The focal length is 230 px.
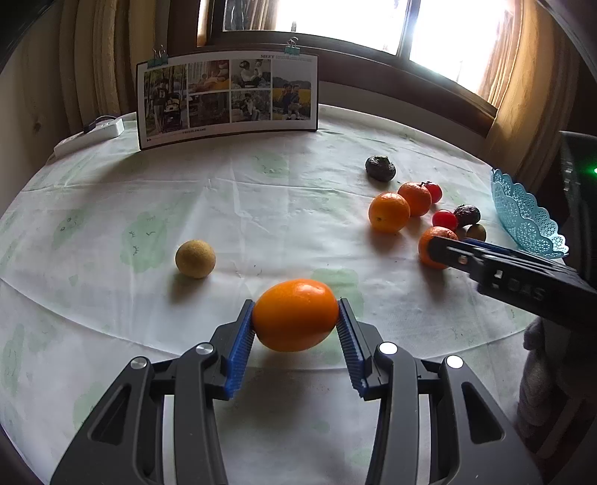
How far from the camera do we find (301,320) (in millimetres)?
96

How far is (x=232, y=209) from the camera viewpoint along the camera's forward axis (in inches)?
7.83

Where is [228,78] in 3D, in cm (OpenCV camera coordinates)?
(-10.3, -25.4, 26.7)

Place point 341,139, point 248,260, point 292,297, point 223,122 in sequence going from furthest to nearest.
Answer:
point 341,139 > point 223,122 > point 248,260 > point 292,297

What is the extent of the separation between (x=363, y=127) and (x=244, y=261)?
1.316 feet

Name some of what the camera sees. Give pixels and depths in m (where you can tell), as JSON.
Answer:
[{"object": "white-and-green tablecloth", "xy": [261, 208], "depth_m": 0.204}, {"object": "white power strip", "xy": [89, 136]}, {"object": "photo board", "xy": [227, 96], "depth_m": 0.283}, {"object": "small tan fruit", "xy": [195, 258], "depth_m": 0.136}]

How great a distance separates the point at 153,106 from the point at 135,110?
476 mm

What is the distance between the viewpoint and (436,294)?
16.3 cm

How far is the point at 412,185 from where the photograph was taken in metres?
0.218

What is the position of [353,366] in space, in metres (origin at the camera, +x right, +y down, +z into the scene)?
(0.021, 0.044, 0.075)

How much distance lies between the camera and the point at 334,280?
0.160 metres

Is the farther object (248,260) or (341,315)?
(248,260)

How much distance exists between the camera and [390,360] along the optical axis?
66 millimetres

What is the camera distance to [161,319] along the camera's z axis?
123 millimetres

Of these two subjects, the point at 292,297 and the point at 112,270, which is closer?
the point at 292,297

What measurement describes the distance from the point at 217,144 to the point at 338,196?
0.192 m

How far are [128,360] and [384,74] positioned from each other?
89.6cm

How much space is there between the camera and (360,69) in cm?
56.5
